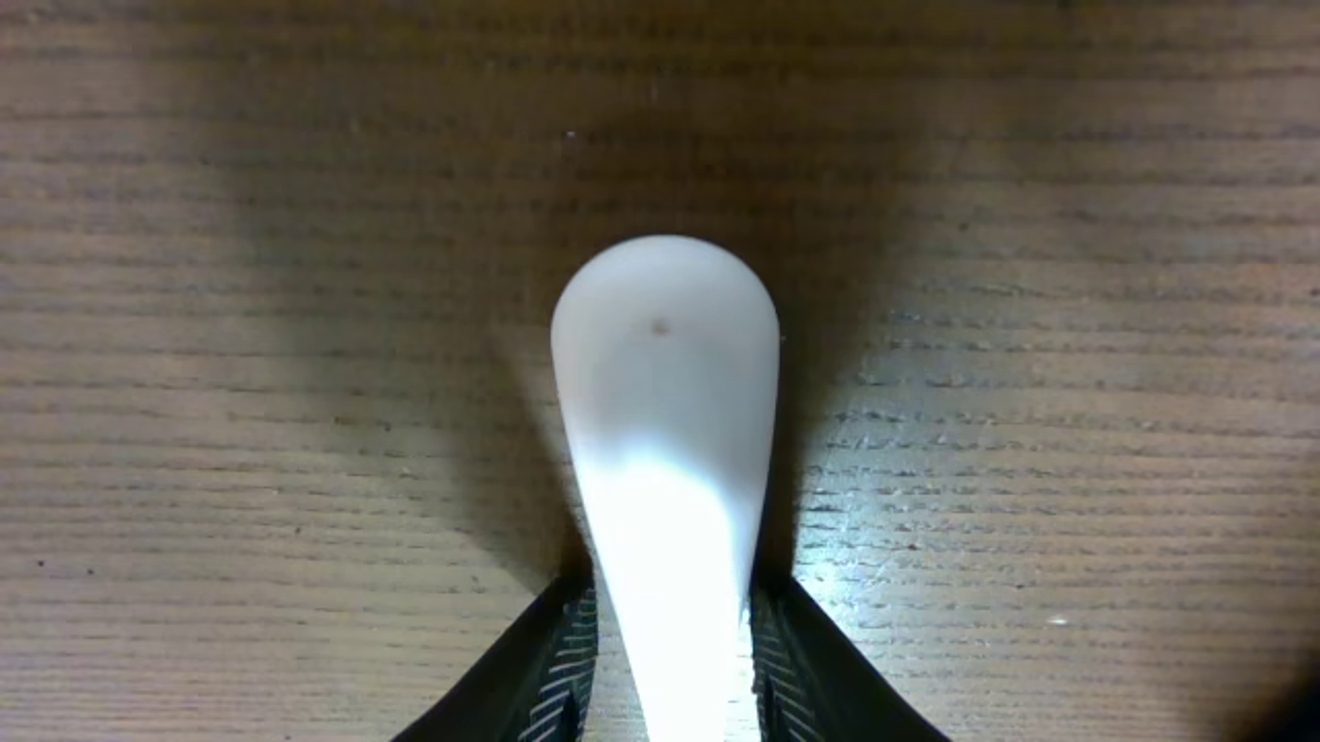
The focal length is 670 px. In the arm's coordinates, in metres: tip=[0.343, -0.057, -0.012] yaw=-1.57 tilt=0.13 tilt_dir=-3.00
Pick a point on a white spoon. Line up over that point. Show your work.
White spoon: at (667, 326)
Spot straight below the gripper: (658, 608)
Error right in the image ≈ 0.000 m
Error up in the image ≈ 0.048 m
Image right, in the arm's axes = (cos(yaw), sin(yaw)) = (cos(-1.57), sin(-1.57)) = (0.001, -1.000)
Image up, in the arm's axes = (-sin(yaw), cos(yaw)) = (1.000, 0.001)
Move = error right × image right + error up × image up = 0.000 × (0.001, -1.000) + 0.048 × (1.000, 0.001) = (0.048, 0.000) m
Target = tip + move = (0.343, -0.057) + (0.048, 0.000) = (0.391, -0.057) m
Length of the move = √(0.048² + 0.000²) = 0.048 m
Lined up before the move (within 0.02 m)? 0.048 ≥ 0.02, so no
